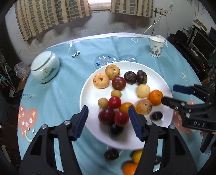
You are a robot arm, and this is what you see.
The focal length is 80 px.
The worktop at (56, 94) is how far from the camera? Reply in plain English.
From where the picture was taken, the worktop at (56, 94) is about 232 millimeters away.

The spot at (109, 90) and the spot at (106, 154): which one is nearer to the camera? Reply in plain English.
Depth-wise, of the spot at (109, 90) and the spot at (106, 154), the nearer is the spot at (106, 154).

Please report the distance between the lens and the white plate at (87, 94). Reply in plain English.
Seen from the camera, the white plate at (87, 94) lies at a depth of 215 millimeters.

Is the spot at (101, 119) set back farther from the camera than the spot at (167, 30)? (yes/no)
No.

